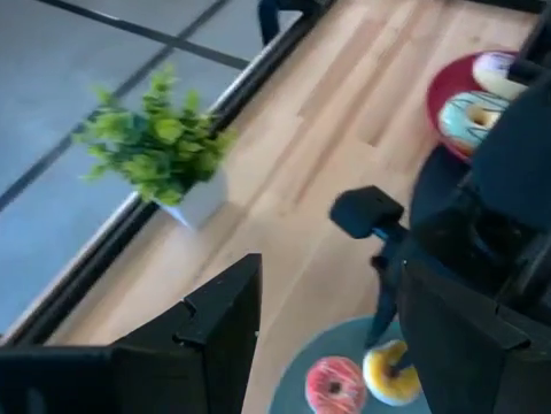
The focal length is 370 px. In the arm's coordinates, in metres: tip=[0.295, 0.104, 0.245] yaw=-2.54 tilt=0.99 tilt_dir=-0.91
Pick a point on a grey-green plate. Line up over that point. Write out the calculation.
Grey-green plate: pixel (340, 340)
Where the gripper would land: (340, 410)
Gap right in the image ≈ 0.002 m
Gap up in the image ≈ 0.053 m
Image right, in the arm's axes = (cos(yaw), sin(yaw)) = (cos(-2.54), sin(-2.54)) = (-0.824, -0.566)
Image up, in the arm's axes = (-sin(yaw), cos(yaw)) = (0.566, -0.824)
Move = gap right × image right + gap up × image up = 0.002 × (-0.824, -0.566) + 0.053 × (0.566, -0.824) = (0.028, -0.045) m
New position = tip + move = (0.295, 0.104) + (0.028, -0.045) = (0.323, 0.059) m
Length of the move = √(0.028² + (-0.045)²) = 0.053 m
Lined up before moving (within 0.02 m)? 0.053 ≥ 0.02, so no
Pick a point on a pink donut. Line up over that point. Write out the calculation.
Pink donut: pixel (335, 384)
Where the gripper would land: (340, 410)
Gap right in the image ≈ -0.004 m
Gap up in the image ≈ 0.016 m
Image right, in the arm's axes = (cos(yaw), sin(yaw)) = (cos(-2.54), sin(-2.54)) = (-0.824, -0.566)
Image up, in the arm's axes = (-sin(yaw), cos(yaw)) = (0.566, -0.824)
Move = gap right × image right + gap up × image up = -0.004 × (-0.824, -0.566) + 0.016 × (0.566, -0.824) = (0.012, -0.011) m
New position = tip + move = (0.295, 0.104) + (0.012, -0.011) = (0.307, 0.093) m
Length of the move = √(0.012² + (-0.011)²) = 0.016 m
Lined up before moving (within 0.02 m)? 0.016 < 0.02, so yes
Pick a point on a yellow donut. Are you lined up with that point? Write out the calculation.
Yellow donut: pixel (396, 390)
Where the gripper would land: (340, 410)
Gap right in the image ≈ 0.044 m
Gap up in the image ≈ 0.010 m
Image right, in the arm's axes = (cos(yaw), sin(yaw)) = (cos(-2.54), sin(-2.54)) = (-0.824, -0.566)
Image up, in the arm's axes = (-sin(yaw), cos(yaw)) = (0.566, -0.824)
Move = gap right × image right + gap up × image up = 0.044 × (-0.824, -0.566) + 0.010 × (0.566, -0.824) = (-0.031, -0.033) m
New position = tip + move = (0.295, 0.104) + (-0.031, -0.033) = (0.264, 0.071) m
Length of the move = √((-0.031)² + (-0.033)²) = 0.045 m
Lined up (within 0.02 m)? 0.045 ≥ 0.02, so no
